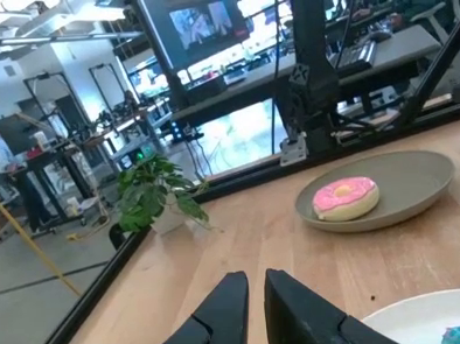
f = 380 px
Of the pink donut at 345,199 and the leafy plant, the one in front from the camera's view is the pink donut.
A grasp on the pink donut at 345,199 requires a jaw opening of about 3 in.
